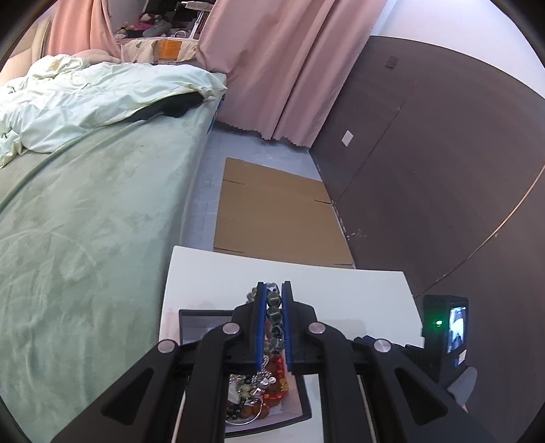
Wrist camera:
(1) What distance separates the dark wall panel @ (447, 169) from the black tray @ (303, 401)? Give it in millimeters. A rough figure will do.
Solution: 869 millimeters
(2) How far is the black tray @ (303, 401) from me, looking through this camera? Give it in millimeters. A rough figure will do.
Solution: 141 millimeters
(3) If you stretched a string from the point at (269, 263) straight to the white table @ (343, 290), how long would it be? Give it in millimeters. A rough figure will do.
Solution: 129 millimeters
